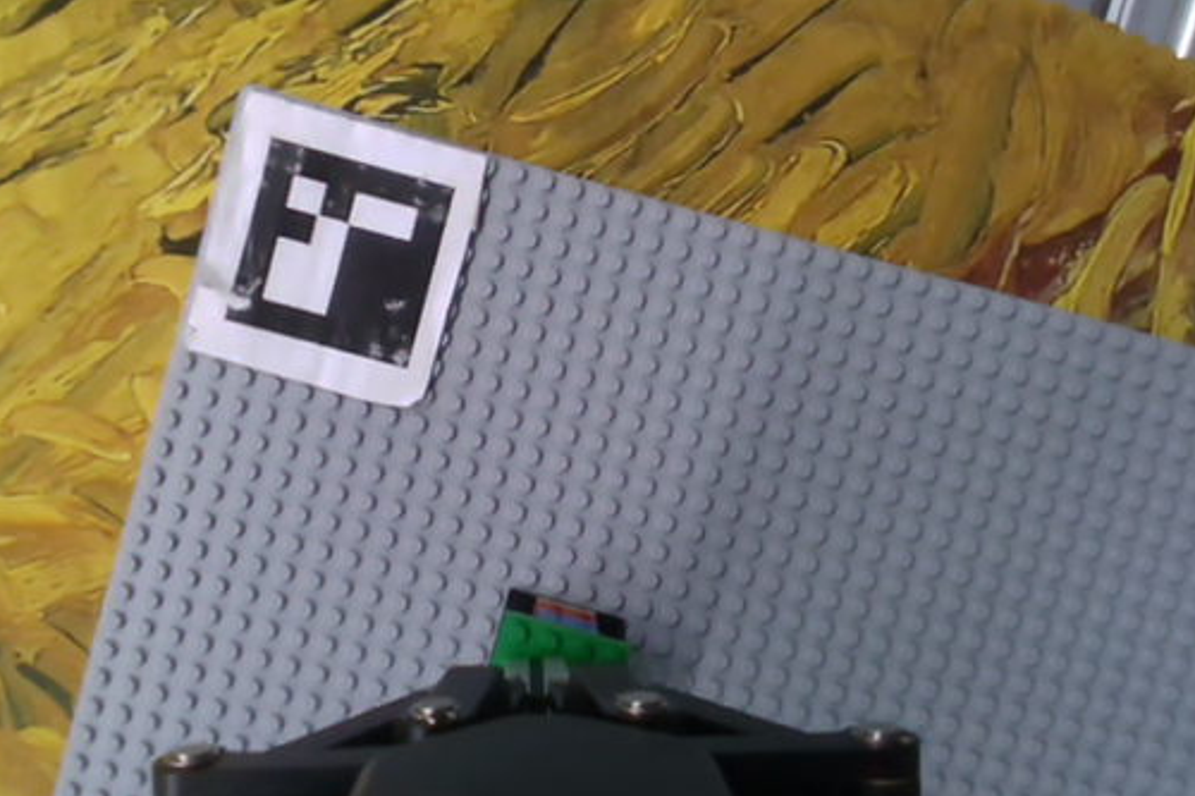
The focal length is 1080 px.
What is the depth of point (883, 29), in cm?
28.8
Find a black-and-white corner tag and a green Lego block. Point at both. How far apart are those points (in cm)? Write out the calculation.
Black-and-white corner tag: at (342, 218), depth: about 28.6 cm
Green Lego block: at (534, 639), depth: about 26.7 cm
Gap in the image plane: about 11.8 cm
Depth gap = 28.6 - 26.7 = 1.9 cm
Total distance = sqrt(gap in the image plane^2 + depth gap^2) = sqrt(11.8^2 + 1.9^2) = 12.0 cm
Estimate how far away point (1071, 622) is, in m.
0.293
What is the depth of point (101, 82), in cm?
28.6
